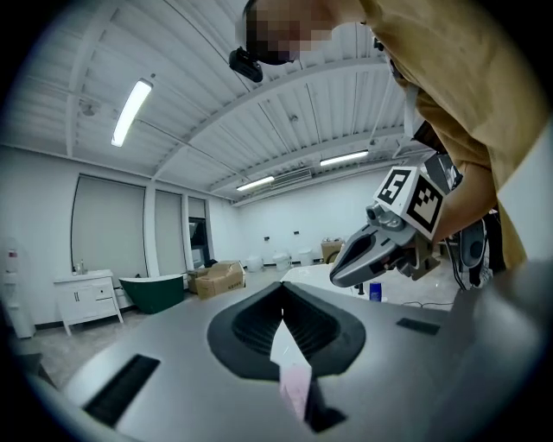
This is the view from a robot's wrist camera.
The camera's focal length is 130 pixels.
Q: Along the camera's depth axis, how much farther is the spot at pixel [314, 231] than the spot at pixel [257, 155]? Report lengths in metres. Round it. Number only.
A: 1.3
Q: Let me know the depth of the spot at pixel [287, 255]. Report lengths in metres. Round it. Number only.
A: 3.8
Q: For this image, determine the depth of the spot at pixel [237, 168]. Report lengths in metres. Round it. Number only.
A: 3.1
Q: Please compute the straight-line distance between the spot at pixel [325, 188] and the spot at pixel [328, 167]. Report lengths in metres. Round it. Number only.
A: 0.7
